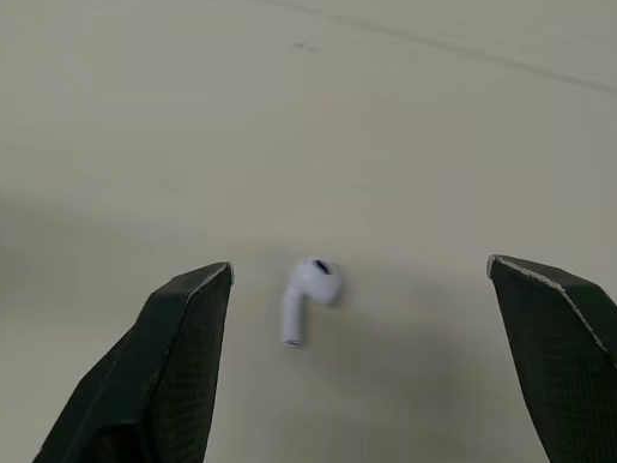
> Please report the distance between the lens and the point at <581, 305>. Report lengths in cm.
6.9 cm
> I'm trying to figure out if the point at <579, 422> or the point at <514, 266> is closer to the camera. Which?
the point at <579, 422>
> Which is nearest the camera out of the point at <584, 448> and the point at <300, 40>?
the point at <584, 448>
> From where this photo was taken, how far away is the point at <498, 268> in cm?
9.8 cm
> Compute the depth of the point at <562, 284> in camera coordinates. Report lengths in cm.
7.5 cm
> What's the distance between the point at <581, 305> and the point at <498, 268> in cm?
2.9 cm
